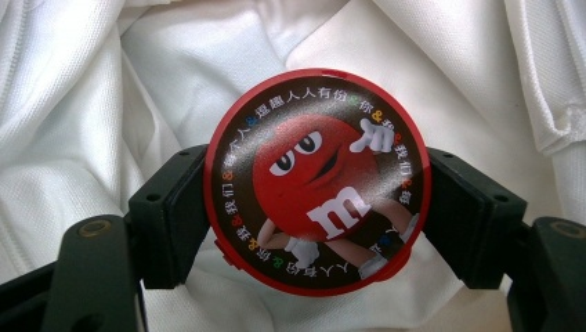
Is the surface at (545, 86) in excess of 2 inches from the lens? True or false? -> True.
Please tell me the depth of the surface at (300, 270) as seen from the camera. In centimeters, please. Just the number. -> 7.4
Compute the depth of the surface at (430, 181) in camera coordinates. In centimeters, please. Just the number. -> 7.6
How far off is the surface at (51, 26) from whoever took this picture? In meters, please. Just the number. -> 0.112
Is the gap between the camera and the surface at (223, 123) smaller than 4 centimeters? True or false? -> False.
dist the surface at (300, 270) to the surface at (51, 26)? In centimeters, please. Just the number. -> 12.7
